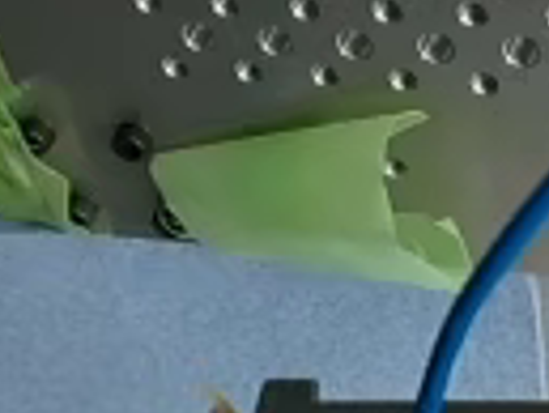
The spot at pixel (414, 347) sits 40.2 cm from the camera.
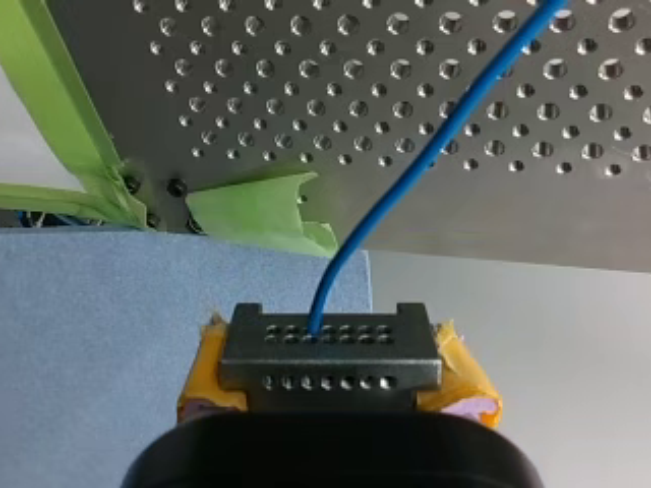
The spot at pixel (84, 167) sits 35.9 cm from the camera.
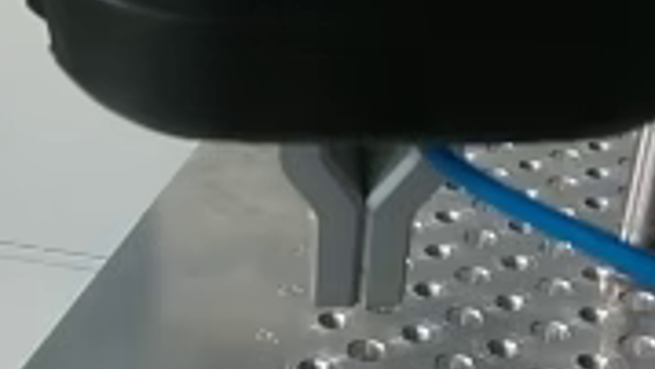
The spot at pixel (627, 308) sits 27.5 cm from the camera.
